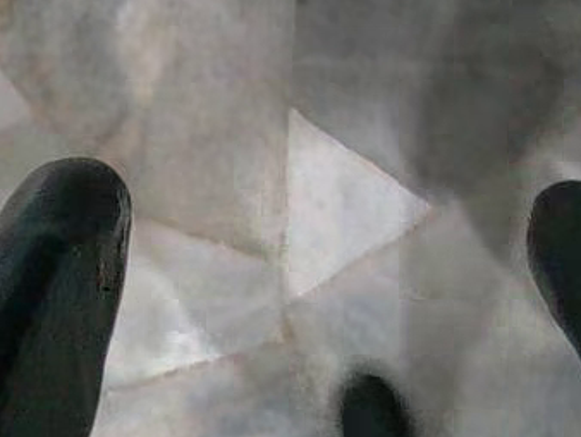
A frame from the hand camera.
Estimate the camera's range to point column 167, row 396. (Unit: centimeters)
66.4 cm.

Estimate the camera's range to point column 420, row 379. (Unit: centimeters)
65.6 cm.

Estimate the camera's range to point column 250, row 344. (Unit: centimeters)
66.3 cm.

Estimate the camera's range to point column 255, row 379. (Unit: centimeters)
66.2 cm.

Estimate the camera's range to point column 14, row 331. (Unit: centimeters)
6.4 cm.

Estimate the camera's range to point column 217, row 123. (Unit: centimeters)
66.4 cm.

